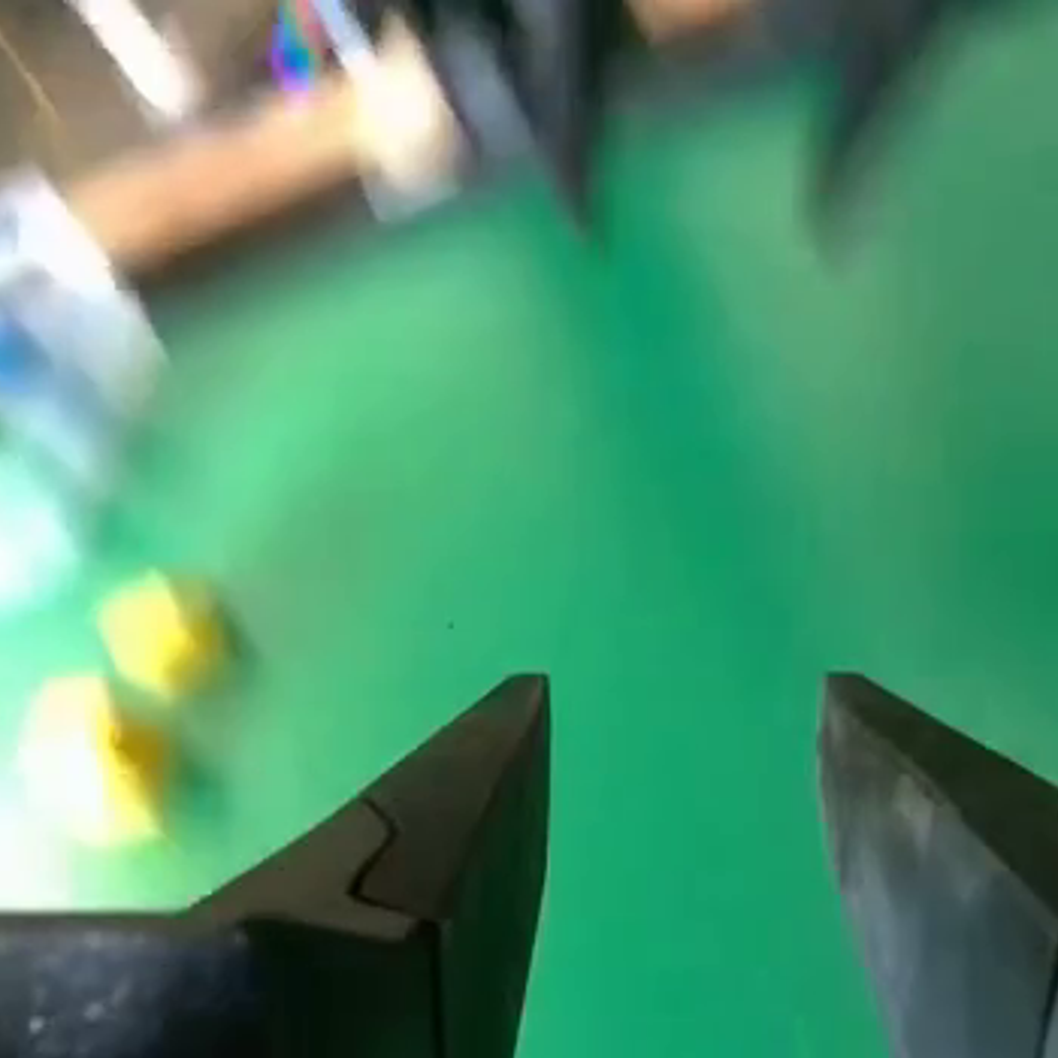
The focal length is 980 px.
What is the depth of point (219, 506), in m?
0.43
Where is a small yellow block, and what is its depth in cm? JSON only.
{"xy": [158, 621], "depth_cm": 36.5}
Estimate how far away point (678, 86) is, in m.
0.45
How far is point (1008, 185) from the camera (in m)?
0.34
